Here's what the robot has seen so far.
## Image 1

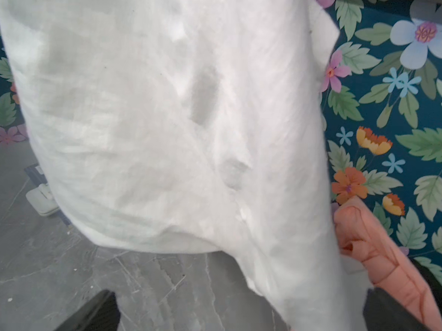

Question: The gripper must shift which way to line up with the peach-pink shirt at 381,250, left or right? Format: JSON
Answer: {"result": "right"}

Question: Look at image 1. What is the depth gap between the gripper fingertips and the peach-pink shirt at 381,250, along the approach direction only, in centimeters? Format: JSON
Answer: {"result_cm": 18.6}

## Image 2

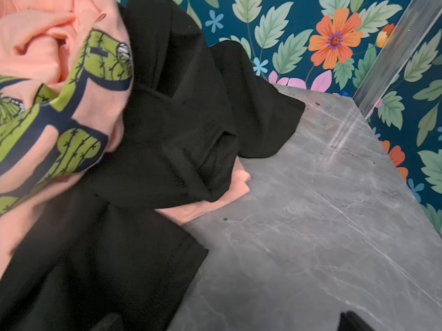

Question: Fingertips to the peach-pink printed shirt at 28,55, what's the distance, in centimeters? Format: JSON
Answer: {"result_cm": 23.3}

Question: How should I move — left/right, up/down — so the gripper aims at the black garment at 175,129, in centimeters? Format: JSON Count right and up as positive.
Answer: {"right_cm": -4.8, "up_cm": 3.2}

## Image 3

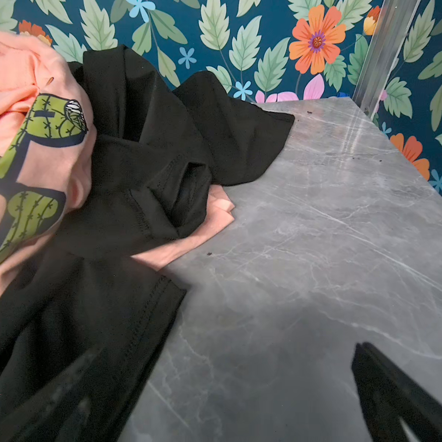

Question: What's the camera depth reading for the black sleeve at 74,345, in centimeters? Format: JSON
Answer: {"result_cm": 15.5}

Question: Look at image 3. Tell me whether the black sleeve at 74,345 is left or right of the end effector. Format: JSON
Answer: {"result": "left"}

